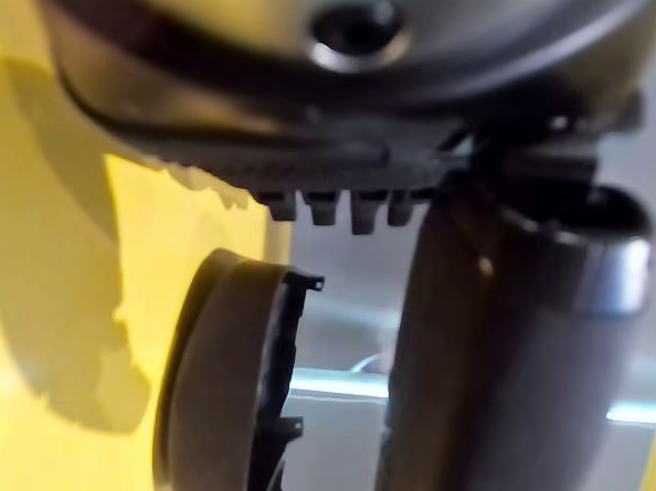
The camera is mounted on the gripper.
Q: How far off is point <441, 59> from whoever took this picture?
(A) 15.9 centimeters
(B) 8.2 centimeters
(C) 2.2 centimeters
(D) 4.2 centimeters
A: (D)
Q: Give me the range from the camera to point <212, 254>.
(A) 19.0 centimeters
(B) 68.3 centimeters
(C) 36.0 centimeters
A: (A)
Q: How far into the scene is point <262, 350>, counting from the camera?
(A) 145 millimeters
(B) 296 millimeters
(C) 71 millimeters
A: (A)
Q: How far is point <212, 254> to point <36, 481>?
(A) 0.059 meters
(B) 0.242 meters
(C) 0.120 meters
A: (C)
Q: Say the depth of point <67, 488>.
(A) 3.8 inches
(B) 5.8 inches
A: (A)
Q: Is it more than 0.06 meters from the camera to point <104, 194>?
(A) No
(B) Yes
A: (B)
